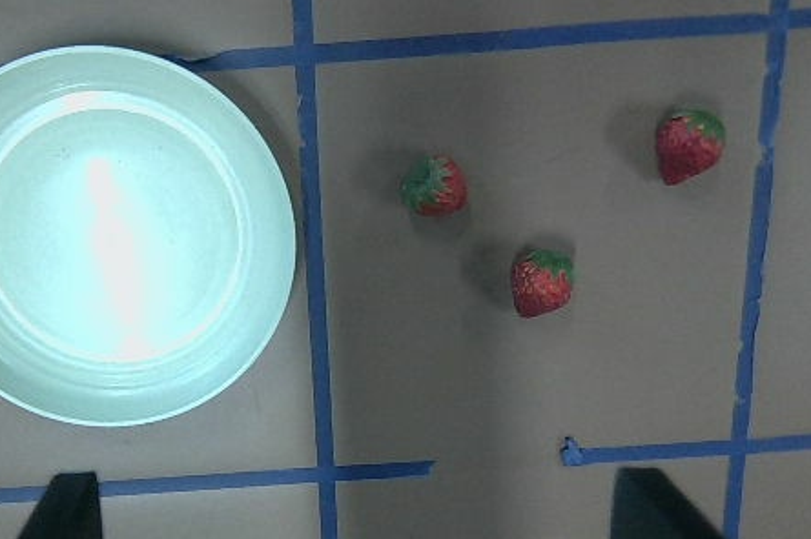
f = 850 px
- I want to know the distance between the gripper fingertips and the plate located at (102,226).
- 12.5 inches
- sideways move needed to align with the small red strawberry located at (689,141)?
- 7.0 inches right
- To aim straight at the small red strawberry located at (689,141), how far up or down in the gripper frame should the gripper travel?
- 2.2 inches up
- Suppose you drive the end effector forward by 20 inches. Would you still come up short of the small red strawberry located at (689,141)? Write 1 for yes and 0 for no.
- 0
